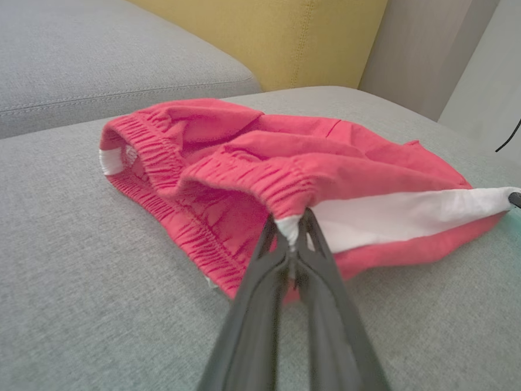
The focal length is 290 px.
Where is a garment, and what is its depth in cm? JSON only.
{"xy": [218, 164], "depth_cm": 12.0}
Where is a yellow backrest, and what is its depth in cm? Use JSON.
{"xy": [291, 19], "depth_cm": 57.3}
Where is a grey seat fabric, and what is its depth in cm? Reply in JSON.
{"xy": [67, 303], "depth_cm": 12.9}
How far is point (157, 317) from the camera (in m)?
0.134
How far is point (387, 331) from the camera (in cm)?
15.6
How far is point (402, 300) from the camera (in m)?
0.174
